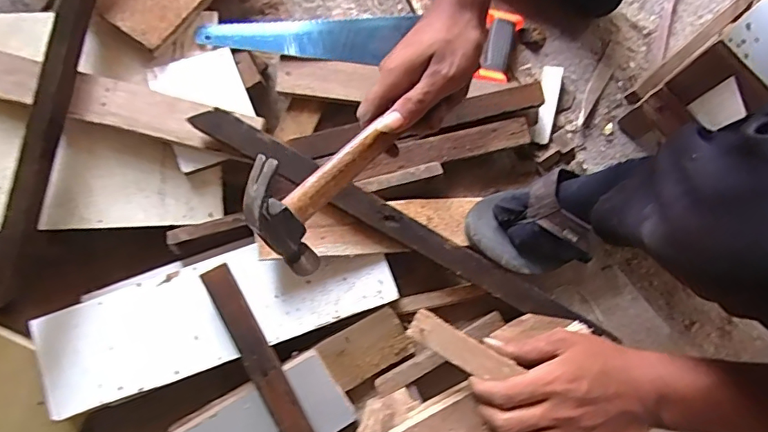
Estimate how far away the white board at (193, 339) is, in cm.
58.8
